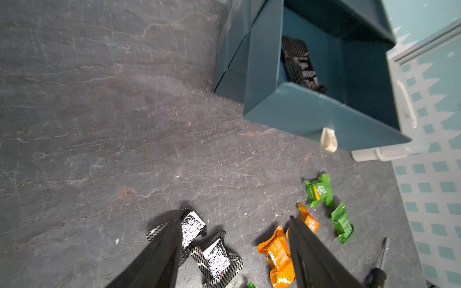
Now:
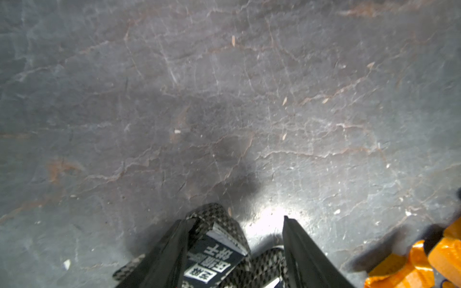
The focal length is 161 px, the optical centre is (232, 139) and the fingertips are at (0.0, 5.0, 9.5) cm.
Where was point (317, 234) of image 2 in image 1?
[237, 225]
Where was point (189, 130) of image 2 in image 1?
[182, 176]
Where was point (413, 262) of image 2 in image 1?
[278, 235]
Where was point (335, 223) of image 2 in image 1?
[245, 219]
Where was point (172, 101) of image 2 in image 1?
[176, 164]
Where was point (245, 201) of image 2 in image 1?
[204, 208]
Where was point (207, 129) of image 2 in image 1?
[190, 175]
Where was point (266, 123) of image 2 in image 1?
[214, 173]
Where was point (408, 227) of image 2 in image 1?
[277, 222]
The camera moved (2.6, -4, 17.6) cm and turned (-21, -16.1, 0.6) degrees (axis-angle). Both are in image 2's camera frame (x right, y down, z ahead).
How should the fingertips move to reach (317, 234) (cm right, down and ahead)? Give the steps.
Match in image 1: (237, 225)
Lens distortion: small
Without the rotation = (237, 225) rotated by (21, 16.1, -0.6) degrees = (282, 161)
Disparity in y = 161 - 234 = -73 px
Pixels from centre = 161 - 139 = 22 px
Depth = (focal length * move down - pixels from centre * move ahead) / disparity = (161 * (-4) - 22 * 17.6) / (-73) = (-644 - 387.2) / (-73) = -1031.2 / (-73) = 14.1 cm
Right of the camera ~ 7.5 cm
Down from the camera ~ 7.8 cm
Offset = (right, down, depth) - fingertips = (7.5, 7.8, 14.1) - (0.0, 5.0, 9.5) = (7.5, 2.8, 4.6) cm
Between the fingers? no
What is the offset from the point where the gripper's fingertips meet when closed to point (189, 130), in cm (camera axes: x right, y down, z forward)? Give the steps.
Match in image 1: (182, 176)
Lens distortion: small
Without the rotation = (182, 176) rotated by (21, 16.1, -0.6) degrees = (230, 116)
Disparity in x = 230 - 189 = 41 px
Pixels from centre = 230 - 232 = -2 px
Depth = (focal length * move right - pixels from centre * move ahead) / disparity = (161 * 2.6 - (-2) * 17.6) / 41 = (418.6 - (-35.2)) / 41 = 453.8 / 41 = 11.1 cm
Right of the camera = (x - centre x) * depth / focal length = (189 - 232) * 11.1 / 161 = -3.0 cm
Down from the camera = (y - centre y) * depth / focal length = (130 - 139) * 11.1 / 161 = -0.6 cm
Offset = (right, down, depth) - fingertips = (-3.0, -0.6, 11.1) - (0.0, 5.0, 9.5) = (-3.0, -5.6, 1.6) cm
Between the fingers? no
